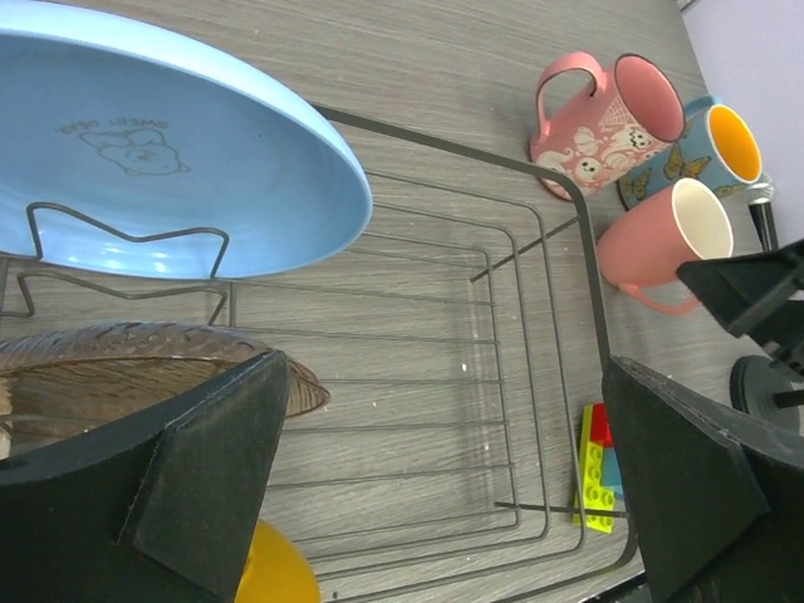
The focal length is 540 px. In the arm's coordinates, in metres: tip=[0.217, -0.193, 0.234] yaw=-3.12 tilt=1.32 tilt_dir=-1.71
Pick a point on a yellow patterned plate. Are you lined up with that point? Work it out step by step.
Yellow patterned plate: pixel (72, 383)
Going straight down, the gripper lands at: (250, 459)
Error right in the image ~ -0.089 m
Error up in the image ~ 0.007 m
Image right, in the arm's axes = (cos(yaw), sin(yaw)) = (cos(-3.12), sin(-3.12)) = (-1.000, -0.022)
Image up, in the arm's axes = (-sin(yaw), cos(yaw)) = (0.022, -1.000)
Move = error right * image right + error up * image up = -0.089 * (-1.000, -0.022) + 0.007 * (0.022, -1.000) = (0.089, -0.005) m
New position = tip + move = (0.217, -0.193) + (0.089, -0.005) = (0.306, -0.198) m
Length of the move = sqrt(0.089**2 + (-0.005)**2) = 0.089 m
Lined up (within 0.02 m)? 0.089 >= 0.02, so no
